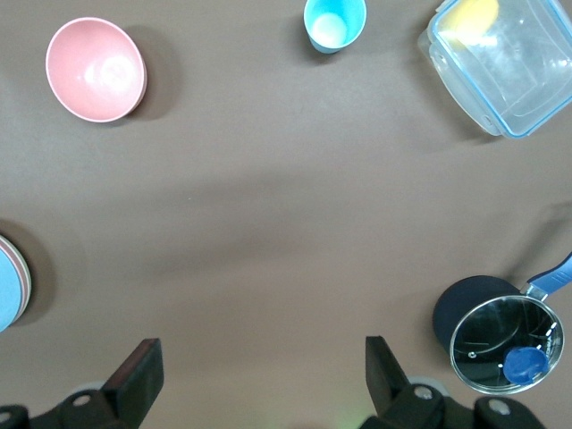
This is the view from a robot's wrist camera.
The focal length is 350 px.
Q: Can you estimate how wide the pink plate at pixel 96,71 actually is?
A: ~13.4 centimetres
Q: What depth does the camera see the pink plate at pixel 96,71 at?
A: ~51.3 centimetres
